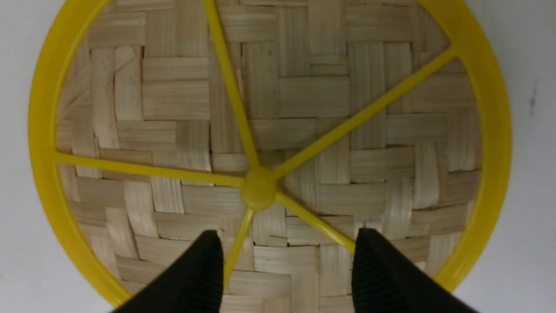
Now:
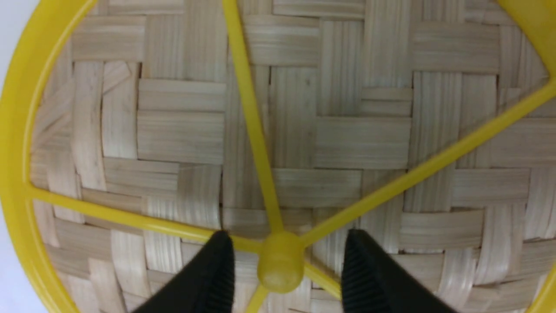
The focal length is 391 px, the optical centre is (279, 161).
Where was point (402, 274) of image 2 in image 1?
on the gripper
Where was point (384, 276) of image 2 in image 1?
on the gripper
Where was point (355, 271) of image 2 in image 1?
on the gripper
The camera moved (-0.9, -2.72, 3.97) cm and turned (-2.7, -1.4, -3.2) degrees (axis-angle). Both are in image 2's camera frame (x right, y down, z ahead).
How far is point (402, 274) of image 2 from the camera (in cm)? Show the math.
Match in image 1: it moves with the camera, so can't triangulate
Depth ≈ 9.0 cm
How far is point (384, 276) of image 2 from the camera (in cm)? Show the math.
Match in image 1: it moves with the camera, so can't triangulate
Depth ≈ 8.8 cm
